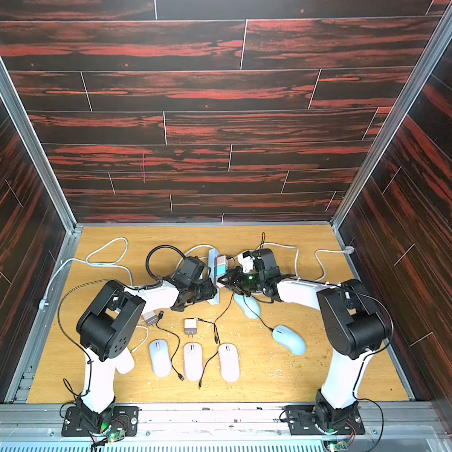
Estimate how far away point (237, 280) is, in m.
0.870
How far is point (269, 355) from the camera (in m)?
0.868
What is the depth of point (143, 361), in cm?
85.9
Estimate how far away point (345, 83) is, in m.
0.802
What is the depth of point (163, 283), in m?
0.699
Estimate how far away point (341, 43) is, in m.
0.735
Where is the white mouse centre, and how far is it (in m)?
(159, 349), 0.849 m
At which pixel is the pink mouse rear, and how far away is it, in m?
(229, 362), 0.836 m
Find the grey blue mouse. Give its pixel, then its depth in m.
(285, 337), 0.886 m
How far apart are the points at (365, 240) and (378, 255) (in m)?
0.096
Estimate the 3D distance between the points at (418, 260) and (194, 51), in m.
0.867
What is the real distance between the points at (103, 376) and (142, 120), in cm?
75.0
